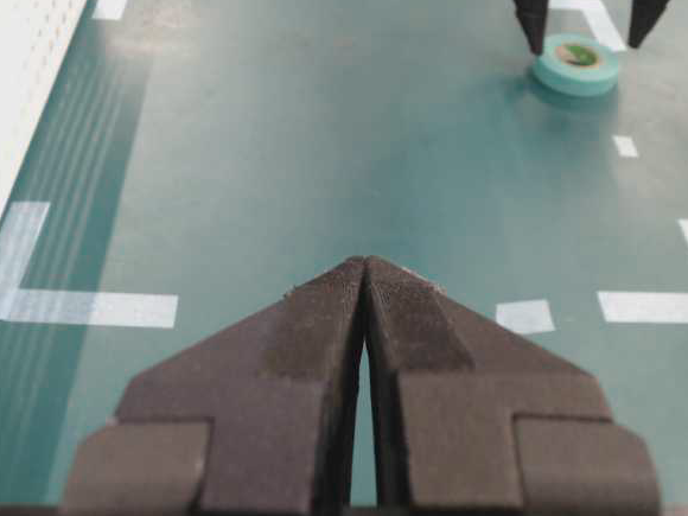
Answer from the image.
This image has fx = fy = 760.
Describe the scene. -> A dark gripper with two fingers reaches in from the bottom over a smooth green surface marked with white strips. A teal roll sits near the top right, with two dark tips just above it. A pale, dotted panel runs along the left edge.
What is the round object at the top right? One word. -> Tape
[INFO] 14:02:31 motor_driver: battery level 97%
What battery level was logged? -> The logged battery level was 97%.
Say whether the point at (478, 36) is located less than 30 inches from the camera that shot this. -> Yep
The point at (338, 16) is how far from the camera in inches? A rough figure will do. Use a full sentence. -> The camera is separated from the point at (338, 16) by 19 inches.
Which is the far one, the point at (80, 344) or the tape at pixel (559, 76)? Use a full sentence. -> In this photo, of the point at (80, 344) and the tape at pixel (559, 76), the more distant one is the tape at pixel (559, 76).
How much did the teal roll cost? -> I can't tell its price from the photo.
